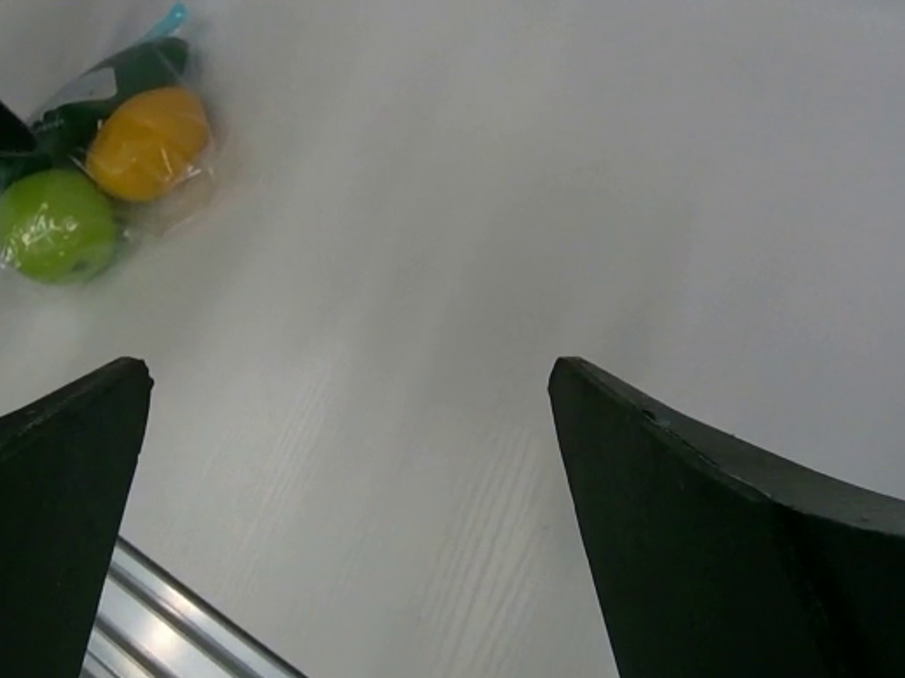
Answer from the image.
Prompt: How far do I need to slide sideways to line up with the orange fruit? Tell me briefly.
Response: 144 millimetres left or so.

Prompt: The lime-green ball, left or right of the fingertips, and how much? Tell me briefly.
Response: My estimate is 202 millimetres left.

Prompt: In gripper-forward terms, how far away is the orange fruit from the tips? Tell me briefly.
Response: Roughly 286 millimetres.

